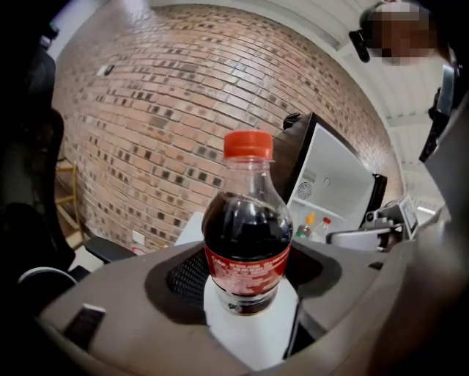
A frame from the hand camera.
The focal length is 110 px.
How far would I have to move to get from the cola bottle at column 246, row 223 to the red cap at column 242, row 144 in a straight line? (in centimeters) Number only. 4.9
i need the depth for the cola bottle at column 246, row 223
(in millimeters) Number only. 64
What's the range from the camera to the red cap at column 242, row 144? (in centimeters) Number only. 6.8
